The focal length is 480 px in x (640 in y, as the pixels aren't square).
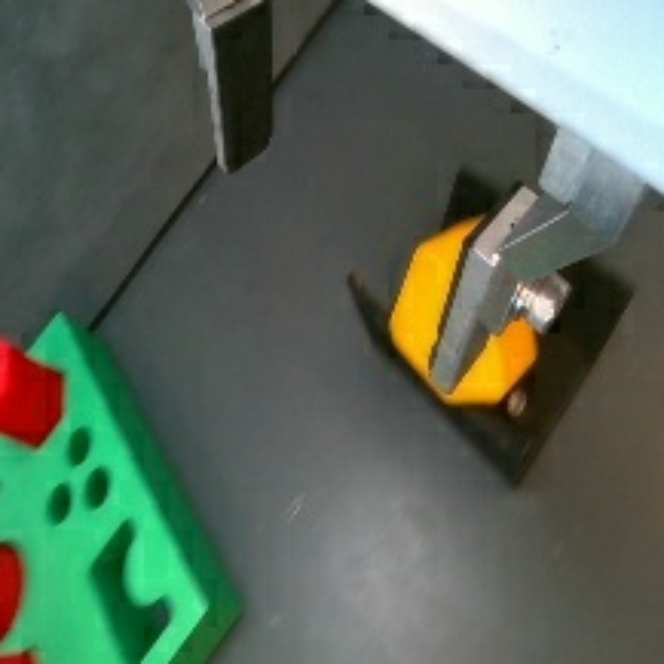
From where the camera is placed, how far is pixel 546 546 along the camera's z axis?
28.3 cm

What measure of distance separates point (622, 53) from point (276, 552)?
30.5 centimetres

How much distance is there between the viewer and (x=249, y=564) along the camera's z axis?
1.073 ft

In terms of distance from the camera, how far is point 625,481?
0.924 ft

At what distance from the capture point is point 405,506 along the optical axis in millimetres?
311

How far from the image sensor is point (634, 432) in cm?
28.8

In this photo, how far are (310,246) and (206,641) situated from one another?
228mm

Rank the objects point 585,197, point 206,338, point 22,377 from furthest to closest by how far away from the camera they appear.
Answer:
point 206,338
point 22,377
point 585,197

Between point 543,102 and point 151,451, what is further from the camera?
point 151,451

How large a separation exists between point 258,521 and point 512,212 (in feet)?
0.897

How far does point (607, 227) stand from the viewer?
0.092 metres

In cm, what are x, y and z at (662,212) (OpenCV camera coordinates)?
(21.5, -5.8, 32.2)

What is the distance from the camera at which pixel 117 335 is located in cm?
42.0

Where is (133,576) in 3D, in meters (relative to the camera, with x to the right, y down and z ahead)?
(-0.126, 0.116, 0.294)

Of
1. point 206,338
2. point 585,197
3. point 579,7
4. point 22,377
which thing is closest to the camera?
point 579,7

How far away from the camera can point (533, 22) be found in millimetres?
70

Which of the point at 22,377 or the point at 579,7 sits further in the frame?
the point at 22,377

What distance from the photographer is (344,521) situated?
0.318 metres

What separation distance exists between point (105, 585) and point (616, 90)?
0.343 m

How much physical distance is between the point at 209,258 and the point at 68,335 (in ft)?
0.404

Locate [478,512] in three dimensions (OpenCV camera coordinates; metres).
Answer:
(0.090, 0.083, 0.298)

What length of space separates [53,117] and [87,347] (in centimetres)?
15.0

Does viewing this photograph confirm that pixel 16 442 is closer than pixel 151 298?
Yes
